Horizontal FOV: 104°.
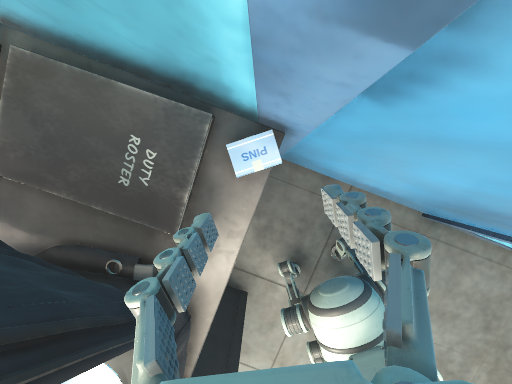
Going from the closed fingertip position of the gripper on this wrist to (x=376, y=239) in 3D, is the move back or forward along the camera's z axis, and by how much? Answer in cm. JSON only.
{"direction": "back", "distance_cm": 6.5}

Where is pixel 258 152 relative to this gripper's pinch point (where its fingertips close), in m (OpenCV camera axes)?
(-0.005, -0.077, 0.137)

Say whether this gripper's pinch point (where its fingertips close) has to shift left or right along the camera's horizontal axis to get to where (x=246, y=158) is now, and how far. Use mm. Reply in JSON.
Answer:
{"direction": "left", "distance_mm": 22}

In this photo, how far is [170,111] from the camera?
29.9 centimetres

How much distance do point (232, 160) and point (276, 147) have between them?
6.6 centimetres

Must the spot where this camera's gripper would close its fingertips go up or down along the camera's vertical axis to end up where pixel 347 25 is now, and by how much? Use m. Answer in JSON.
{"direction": "up", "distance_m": 0.094}

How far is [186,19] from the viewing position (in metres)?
0.14

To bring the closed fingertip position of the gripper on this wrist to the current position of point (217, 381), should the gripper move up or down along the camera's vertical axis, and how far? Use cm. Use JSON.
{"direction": "down", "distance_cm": 2.0}

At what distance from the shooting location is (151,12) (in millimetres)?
149

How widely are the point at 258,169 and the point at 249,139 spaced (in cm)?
4.5

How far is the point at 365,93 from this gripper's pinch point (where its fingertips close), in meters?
0.14

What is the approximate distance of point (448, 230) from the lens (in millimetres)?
1079

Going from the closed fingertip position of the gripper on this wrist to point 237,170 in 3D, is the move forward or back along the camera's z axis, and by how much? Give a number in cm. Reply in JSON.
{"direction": "forward", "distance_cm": 14.1}

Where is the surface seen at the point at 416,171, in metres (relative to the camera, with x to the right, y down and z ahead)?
(0.277, -0.035, 0.343)

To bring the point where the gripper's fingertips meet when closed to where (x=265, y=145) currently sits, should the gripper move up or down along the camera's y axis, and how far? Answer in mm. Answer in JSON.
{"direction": "up", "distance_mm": 87}

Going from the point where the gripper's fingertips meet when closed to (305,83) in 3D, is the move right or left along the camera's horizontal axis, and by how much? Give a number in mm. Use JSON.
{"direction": "right", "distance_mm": 30}

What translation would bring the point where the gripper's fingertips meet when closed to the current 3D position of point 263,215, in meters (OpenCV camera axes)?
(0.033, 0.111, 0.958)

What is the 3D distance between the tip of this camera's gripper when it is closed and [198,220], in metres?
0.05

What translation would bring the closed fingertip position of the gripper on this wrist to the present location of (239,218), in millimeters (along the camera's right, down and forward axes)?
(-36, 24, 186)

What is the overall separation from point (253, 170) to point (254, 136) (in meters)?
0.05
